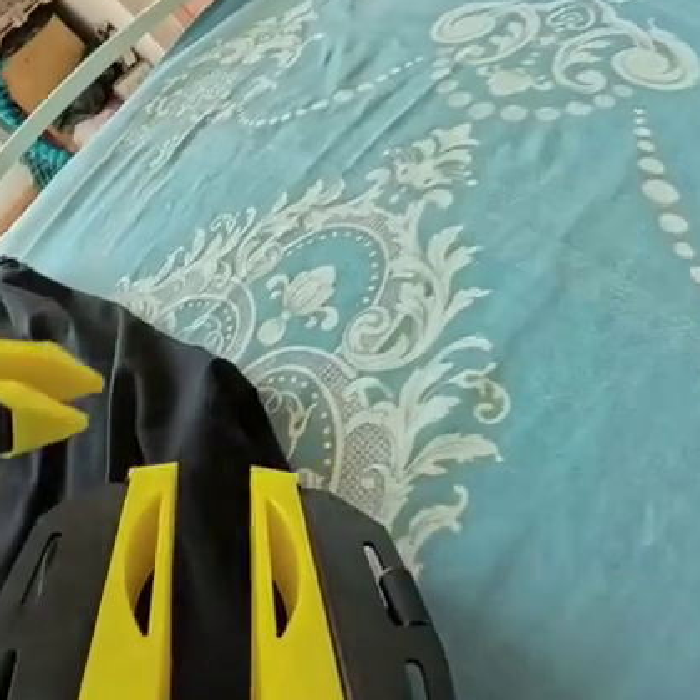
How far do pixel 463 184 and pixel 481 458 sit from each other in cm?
20.3

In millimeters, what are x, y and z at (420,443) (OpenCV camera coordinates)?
(37, 46, 243)

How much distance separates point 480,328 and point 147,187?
45.8 cm

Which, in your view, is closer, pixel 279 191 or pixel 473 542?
pixel 473 542

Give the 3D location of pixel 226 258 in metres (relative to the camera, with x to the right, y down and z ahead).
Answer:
(-0.101, -0.081, 0.395)

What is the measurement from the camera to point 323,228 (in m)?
0.368

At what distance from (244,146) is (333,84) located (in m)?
0.121

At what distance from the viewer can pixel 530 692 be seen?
16.0 cm

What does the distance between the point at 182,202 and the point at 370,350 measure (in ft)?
1.028

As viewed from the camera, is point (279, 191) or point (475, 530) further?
point (279, 191)

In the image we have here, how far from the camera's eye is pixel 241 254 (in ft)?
1.278

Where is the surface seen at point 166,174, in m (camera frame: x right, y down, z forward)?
(-0.209, -0.226, 0.543)

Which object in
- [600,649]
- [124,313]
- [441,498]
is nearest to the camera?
[600,649]

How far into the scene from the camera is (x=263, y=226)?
400 mm

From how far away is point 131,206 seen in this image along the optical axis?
536 millimetres

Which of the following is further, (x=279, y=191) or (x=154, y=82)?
(x=154, y=82)

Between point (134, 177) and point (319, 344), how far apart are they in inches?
17.55

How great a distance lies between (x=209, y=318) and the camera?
0.360 meters

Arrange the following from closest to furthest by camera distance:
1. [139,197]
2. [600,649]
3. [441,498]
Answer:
1. [600,649]
2. [441,498]
3. [139,197]

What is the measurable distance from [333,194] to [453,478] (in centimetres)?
25.4

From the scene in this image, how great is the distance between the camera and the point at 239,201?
43.7 cm

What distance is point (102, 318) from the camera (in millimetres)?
373

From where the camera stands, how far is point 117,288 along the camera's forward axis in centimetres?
44.3
